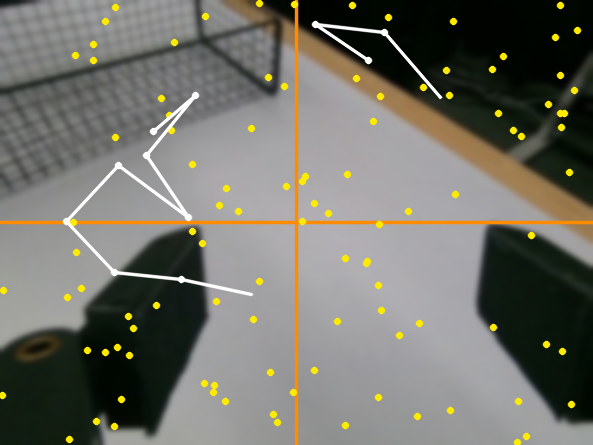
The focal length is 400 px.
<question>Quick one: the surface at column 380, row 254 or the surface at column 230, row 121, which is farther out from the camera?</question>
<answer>The surface at column 230, row 121, I'd say.</answer>
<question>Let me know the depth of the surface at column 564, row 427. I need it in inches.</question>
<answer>9.1 inches.</answer>
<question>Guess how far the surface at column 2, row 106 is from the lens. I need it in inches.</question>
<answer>14.7 inches from the camera.</answer>
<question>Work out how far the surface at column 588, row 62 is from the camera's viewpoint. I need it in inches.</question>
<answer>Around 52.4 inches.</answer>
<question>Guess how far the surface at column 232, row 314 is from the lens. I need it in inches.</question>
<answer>Around 10.2 inches.</answer>
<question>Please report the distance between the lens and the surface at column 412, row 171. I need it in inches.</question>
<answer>It's 14.5 inches away.</answer>
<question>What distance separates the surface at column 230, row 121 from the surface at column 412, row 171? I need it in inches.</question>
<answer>approx 7.0 inches</answer>
